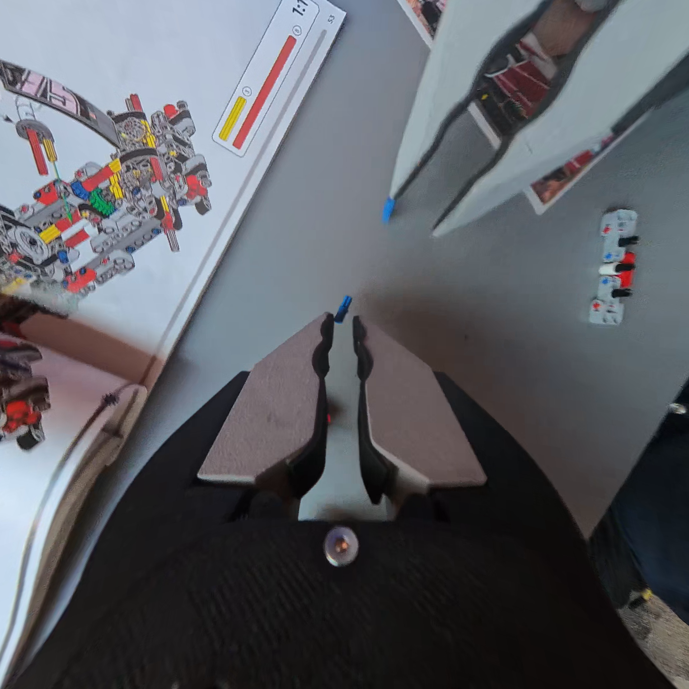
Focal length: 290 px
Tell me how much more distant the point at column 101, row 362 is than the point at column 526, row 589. 10.6 centimetres
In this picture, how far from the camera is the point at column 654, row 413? 21.3 centimetres
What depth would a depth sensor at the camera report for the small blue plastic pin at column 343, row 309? 15.5 centimetres
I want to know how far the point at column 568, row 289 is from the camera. 19.2 centimetres
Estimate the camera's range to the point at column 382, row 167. 16.6 centimetres
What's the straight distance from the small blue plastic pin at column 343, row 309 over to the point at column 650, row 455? 35.8 centimetres
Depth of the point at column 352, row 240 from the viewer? 16.8 centimetres
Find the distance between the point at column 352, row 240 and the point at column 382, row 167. 4.5 centimetres
